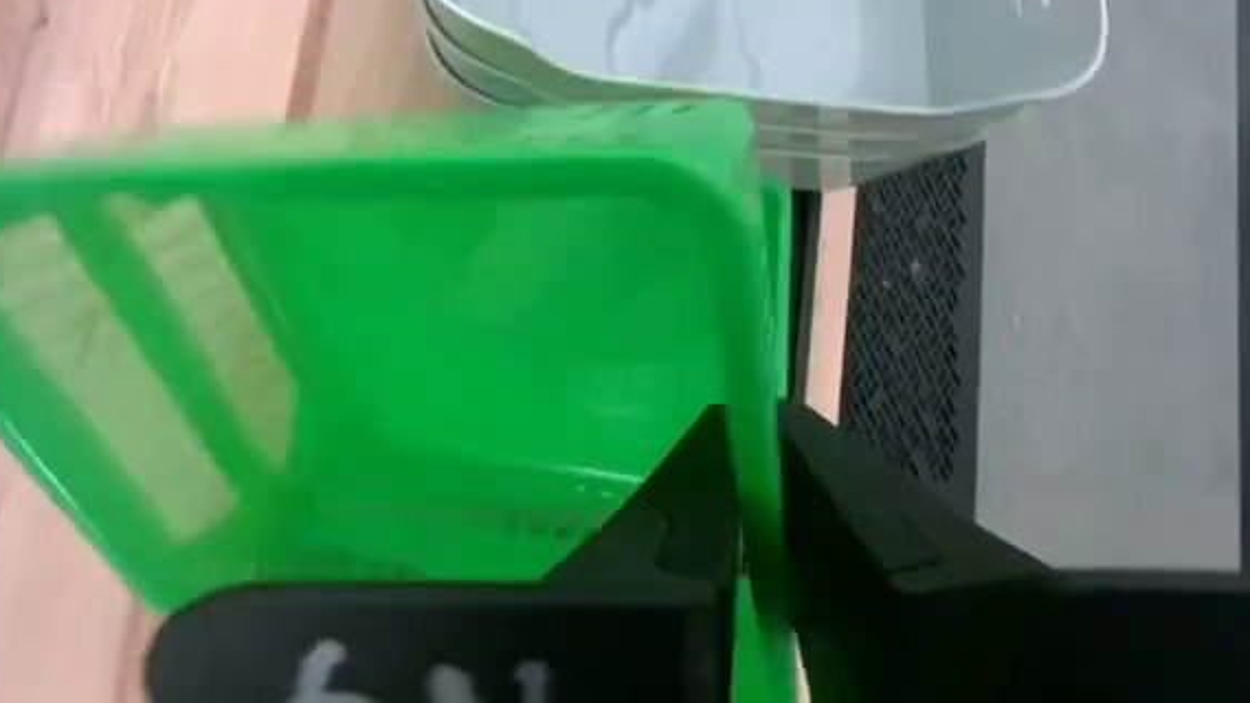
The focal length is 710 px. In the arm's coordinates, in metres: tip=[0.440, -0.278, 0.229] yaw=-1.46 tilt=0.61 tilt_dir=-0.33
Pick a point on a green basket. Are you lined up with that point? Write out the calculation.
Green basket: at (743, 387)
Spot straight below the gripper: (553, 439)
Gap right in the picture ≈ -0.011 m (measured parallel to the ground, though from here the point appears right of the landing spot)
Gap up in the picture ≈ 0.004 m
Picture right, in the arm's axes = (cos(yaw), sin(yaw)) = (cos(-1.46), sin(-1.46)) = (0.111, -0.994)
Picture up, in the arm's axes = (-sin(yaw), cos(yaw)) = (0.994, 0.111)
Move = gap right × picture right + gap up × picture up = -0.011 × (0.111, -0.994) + 0.004 × (0.994, 0.111) = (0.003, 0.011) m
Target = tip + move = (0.440, -0.278) + (0.003, 0.011) = (0.443, -0.267) m
Distance to move = √(0.003² + 0.011²) = 0.011 m
Lined up (within 0.02 m)? 0.011 < 0.02, so yes
